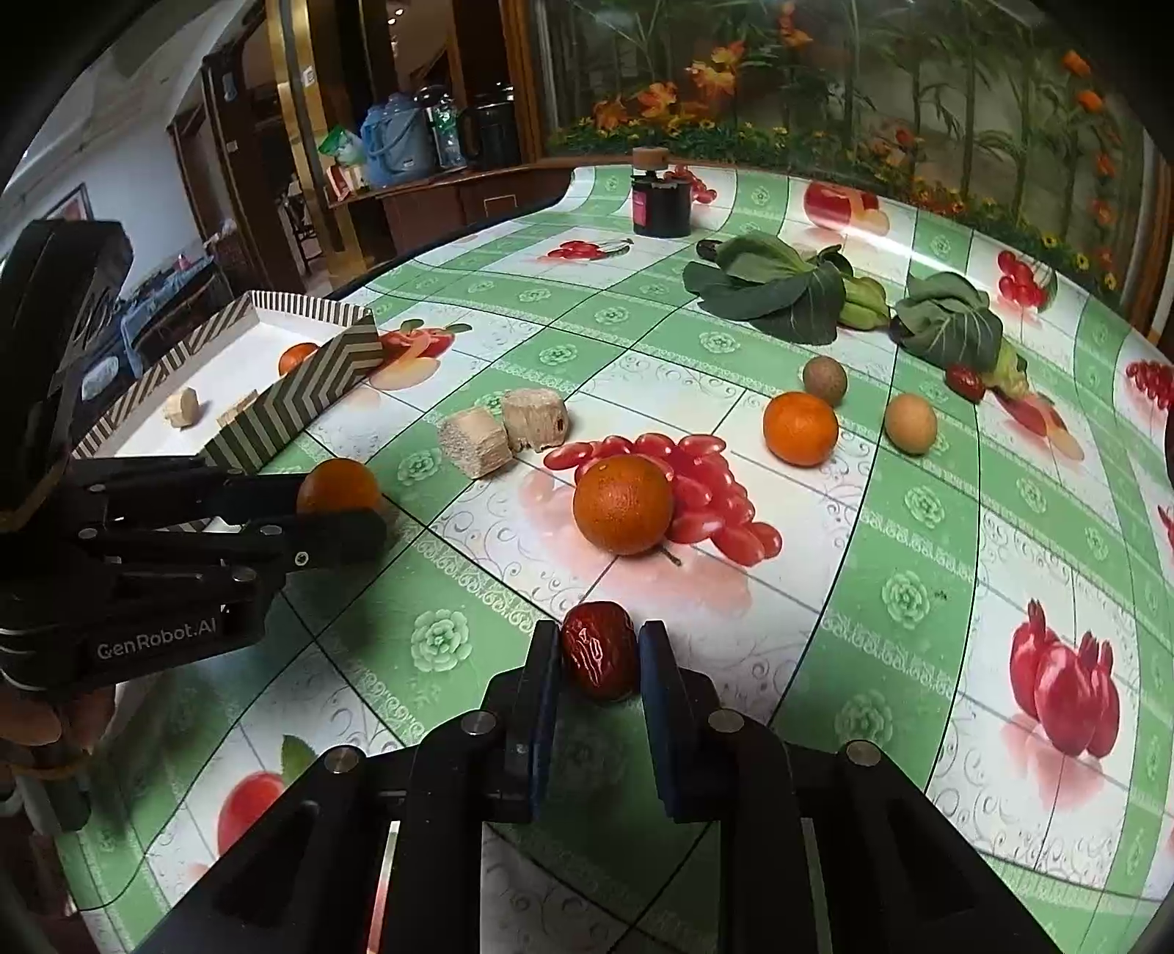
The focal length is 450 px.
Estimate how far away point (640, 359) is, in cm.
22.3
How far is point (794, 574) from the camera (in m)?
0.14
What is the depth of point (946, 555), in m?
0.14
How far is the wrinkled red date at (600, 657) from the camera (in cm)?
11.8
